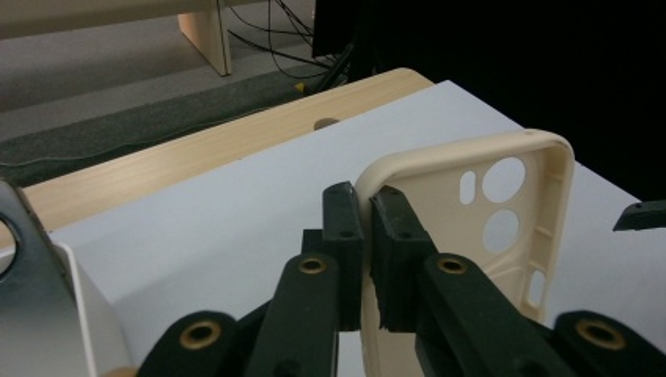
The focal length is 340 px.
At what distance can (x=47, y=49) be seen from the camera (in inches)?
67.43

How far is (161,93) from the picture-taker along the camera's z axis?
1.571 metres

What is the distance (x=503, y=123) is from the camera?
51.8 centimetres

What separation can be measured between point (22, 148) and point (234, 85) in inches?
34.18

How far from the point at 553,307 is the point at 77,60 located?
2.141 metres

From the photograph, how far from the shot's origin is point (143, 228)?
33.8cm

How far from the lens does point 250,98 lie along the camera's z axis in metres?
1.611

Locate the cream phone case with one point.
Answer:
(503, 236)

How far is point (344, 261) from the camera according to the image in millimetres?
79

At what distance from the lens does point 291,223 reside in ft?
1.183

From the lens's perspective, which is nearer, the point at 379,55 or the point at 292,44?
the point at 379,55

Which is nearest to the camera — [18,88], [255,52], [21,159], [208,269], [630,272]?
[208,269]

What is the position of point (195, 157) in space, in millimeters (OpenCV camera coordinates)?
(-176, -40, 439)

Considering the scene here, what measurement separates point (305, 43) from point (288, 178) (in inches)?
71.97

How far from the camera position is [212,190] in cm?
38.0

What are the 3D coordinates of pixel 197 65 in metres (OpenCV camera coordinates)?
(-0.698, -0.638, 1.751)

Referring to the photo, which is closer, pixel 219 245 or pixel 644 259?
pixel 219 245

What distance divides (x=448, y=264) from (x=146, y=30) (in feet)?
7.705
